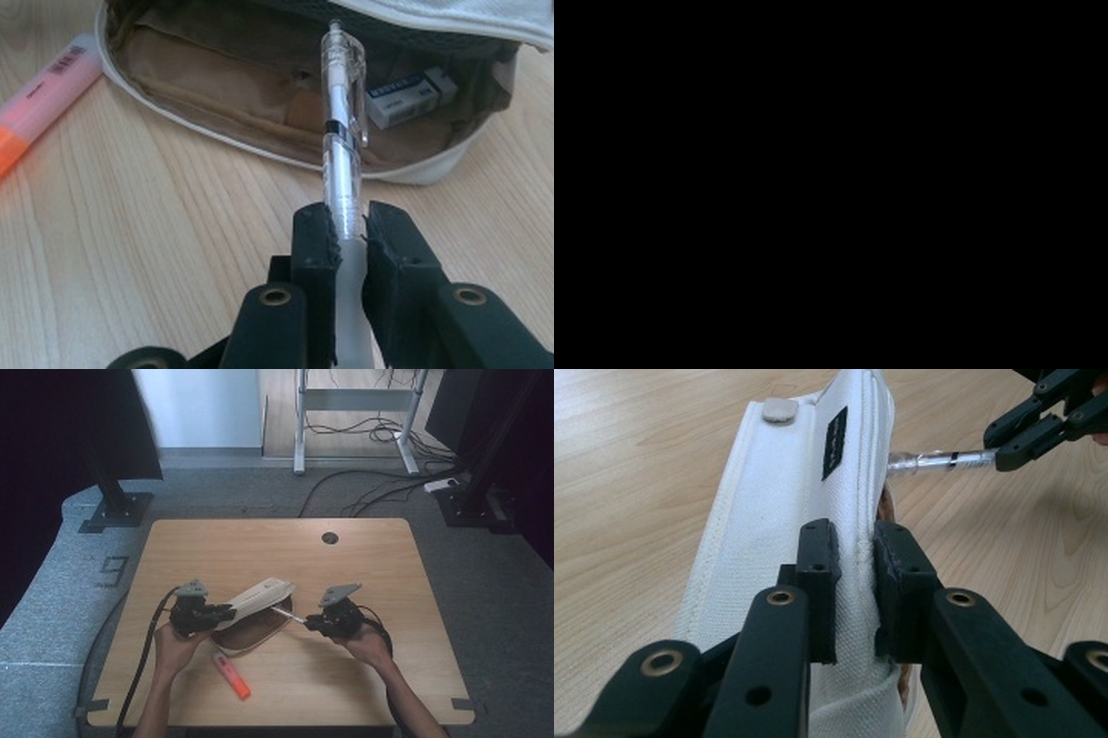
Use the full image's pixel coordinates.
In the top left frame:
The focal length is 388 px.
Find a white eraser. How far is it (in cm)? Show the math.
Pixel: (411, 95)
Edges: (403, 77), (417, 113)
Size in the image = sqrt((417 - 403)^2 + (113 - 77)^2) = 39 px
Physical size: about 2.0 cm
Distance from the camera = focal length * physical size / size in the image = 388 * 2.0 / 39 = 19.9 cm
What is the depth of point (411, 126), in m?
0.188
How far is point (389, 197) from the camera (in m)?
0.181
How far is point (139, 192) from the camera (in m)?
0.190
